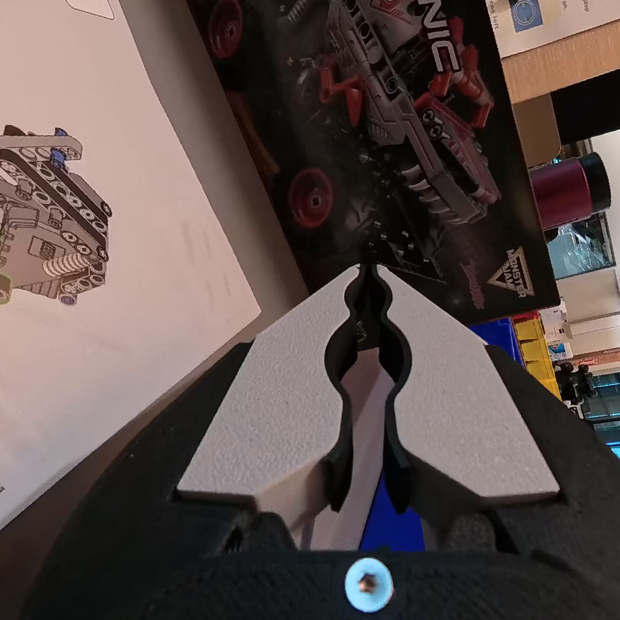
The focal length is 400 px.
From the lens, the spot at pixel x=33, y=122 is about 0.137m away.
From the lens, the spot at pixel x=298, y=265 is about 0.255m away.
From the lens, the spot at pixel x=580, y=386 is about 1.995m away.
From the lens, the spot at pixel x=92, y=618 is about 0.055m away.
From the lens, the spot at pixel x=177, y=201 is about 0.180m away.
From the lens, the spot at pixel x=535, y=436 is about 0.068m away.
